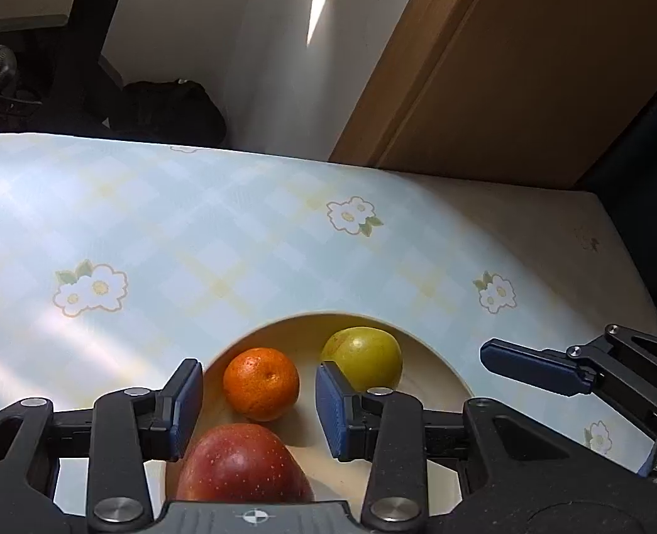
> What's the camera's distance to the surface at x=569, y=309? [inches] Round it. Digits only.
16
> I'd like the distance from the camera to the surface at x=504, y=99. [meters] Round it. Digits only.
0.38
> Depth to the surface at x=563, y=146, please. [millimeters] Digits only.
466
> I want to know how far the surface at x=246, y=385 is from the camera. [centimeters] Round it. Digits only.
22
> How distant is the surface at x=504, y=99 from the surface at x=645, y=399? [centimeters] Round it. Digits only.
30
